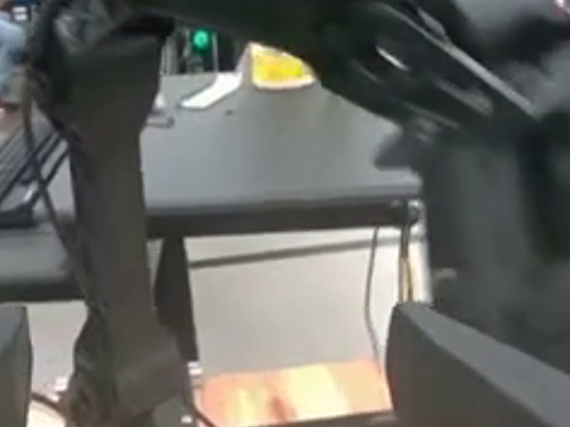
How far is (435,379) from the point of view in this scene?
96 mm

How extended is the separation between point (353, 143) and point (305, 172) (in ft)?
0.364

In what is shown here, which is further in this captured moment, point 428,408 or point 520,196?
point 520,196

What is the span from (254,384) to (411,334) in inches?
28.61

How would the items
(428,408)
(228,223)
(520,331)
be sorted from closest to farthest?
(428,408), (520,331), (228,223)

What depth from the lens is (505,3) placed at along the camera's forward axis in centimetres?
29.8

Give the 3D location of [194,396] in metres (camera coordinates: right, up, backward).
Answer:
(-0.094, -0.186, -0.789)

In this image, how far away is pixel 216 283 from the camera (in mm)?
2681

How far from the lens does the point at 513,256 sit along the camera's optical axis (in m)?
0.289

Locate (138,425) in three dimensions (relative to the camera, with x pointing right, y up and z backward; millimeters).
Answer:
(-120, -173, -627)

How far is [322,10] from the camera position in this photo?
1.064 feet

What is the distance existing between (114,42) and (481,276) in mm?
262

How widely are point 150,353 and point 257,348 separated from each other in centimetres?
175.0

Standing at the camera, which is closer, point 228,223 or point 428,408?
point 428,408

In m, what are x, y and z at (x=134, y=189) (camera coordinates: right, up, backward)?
(-0.104, 0.016, -0.525)

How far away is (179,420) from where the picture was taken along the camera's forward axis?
695 millimetres

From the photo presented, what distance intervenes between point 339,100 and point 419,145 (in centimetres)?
89.4

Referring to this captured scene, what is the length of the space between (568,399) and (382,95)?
234mm

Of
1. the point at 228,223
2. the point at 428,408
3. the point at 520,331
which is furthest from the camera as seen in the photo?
the point at 228,223

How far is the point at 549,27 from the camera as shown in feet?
1.011

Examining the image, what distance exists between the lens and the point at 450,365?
0.300ft

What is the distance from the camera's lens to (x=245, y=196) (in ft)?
2.969
